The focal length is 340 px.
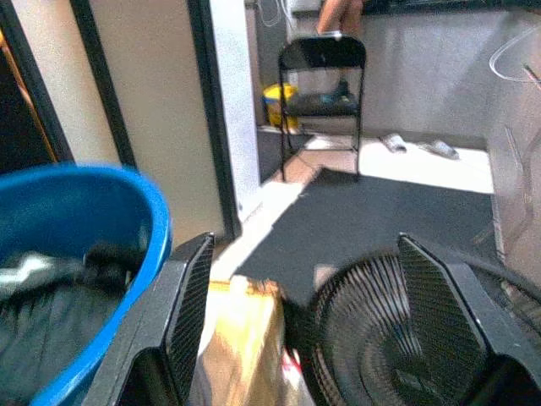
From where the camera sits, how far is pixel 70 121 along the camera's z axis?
0.89 metres

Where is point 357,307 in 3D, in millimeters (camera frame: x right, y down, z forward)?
(117, 147, 465)

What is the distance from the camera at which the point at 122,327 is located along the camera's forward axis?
71mm

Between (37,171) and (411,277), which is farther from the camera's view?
(37,171)

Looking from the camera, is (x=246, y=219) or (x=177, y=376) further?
(x=246, y=219)

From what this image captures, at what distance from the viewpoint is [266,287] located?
1.810 ft

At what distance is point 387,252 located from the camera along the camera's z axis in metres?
0.44

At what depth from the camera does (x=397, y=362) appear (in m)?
0.43

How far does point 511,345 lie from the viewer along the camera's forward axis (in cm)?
6.6

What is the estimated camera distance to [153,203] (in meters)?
0.29

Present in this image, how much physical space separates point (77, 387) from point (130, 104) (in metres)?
0.92

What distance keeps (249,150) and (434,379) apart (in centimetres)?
125.4

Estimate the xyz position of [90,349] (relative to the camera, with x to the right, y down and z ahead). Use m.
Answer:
(-0.096, 0.080, 0.182)

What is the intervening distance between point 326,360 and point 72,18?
96.1cm

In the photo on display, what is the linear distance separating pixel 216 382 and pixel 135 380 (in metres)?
0.42

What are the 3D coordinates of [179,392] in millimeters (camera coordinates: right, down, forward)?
(-20, 43, 75)

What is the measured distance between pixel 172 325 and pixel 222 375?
42.7 cm

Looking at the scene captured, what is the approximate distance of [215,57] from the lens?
41.47 inches

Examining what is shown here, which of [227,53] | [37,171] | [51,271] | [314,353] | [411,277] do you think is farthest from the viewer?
[227,53]

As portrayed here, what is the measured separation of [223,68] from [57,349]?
1000 millimetres

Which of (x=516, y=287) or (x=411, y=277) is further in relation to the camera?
(x=516, y=287)

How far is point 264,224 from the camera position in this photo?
141.6 centimetres

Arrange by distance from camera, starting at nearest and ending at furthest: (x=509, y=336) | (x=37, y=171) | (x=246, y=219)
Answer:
1. (x=509, y=336)
2. (x=37, y=171)
3. (x=246, y=219)
